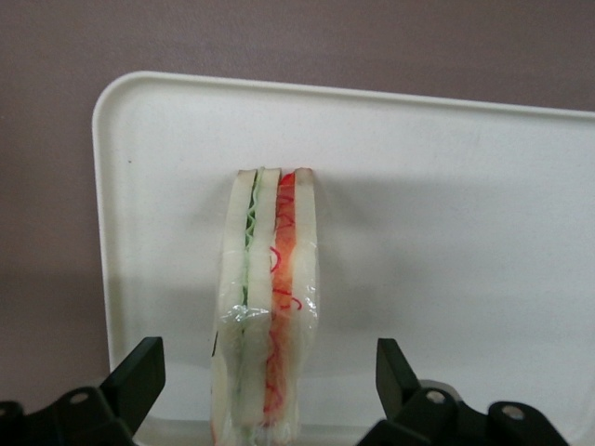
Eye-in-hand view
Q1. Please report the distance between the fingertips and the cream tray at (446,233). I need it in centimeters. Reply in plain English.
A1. Something like 14.5 centimeters.

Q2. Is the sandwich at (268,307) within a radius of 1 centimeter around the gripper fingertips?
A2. No

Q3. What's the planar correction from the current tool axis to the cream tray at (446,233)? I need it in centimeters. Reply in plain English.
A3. Move the gripper 11.2 centimeters to the right and 3.5 centimeters up.

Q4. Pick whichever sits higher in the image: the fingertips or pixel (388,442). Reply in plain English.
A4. The fingertips are higher in the image.

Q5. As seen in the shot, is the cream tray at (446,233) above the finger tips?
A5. Yes.

